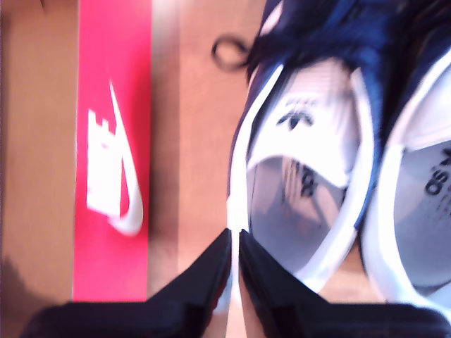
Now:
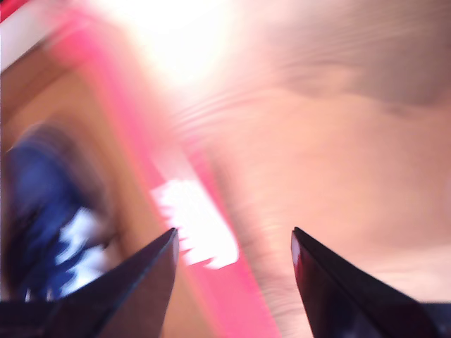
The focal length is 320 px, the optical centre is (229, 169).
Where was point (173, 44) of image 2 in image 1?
out of view
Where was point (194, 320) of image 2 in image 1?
[63, 256]
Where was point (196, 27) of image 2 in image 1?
out of view
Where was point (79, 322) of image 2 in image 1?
on the gripper
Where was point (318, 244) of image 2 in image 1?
on the gripper
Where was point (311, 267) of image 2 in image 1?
on the gripper
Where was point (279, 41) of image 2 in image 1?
out of view
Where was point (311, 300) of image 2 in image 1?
on the gripper
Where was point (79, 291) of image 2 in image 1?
on the gripper
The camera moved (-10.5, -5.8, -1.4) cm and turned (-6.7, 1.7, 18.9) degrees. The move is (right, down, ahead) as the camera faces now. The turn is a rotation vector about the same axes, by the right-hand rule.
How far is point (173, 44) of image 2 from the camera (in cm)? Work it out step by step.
Same point in image 1: out of view, so can't triangulate
Estimated depth ≈ 29.7 cm
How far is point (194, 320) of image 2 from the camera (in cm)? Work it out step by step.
Same point in image 1: (63, 256)
Lens distortion: small
With the camera's turn undone = (63, 256) rotated by (6.7, -1.7, -18.9) degrees = (87, 268)
Parallax in x = 87 − 194 = -107 px
Pixels from centre = 87 − 229 = -142 px
Depth = (focal length × move right − pixels from centre × move ahead) / parallax = (320 × (-10.5) − (-142) × (-1.4)) / (-107) = (-3360 − 198.8) / (-107) = -3558.8 / (-107) = 33.3 cm
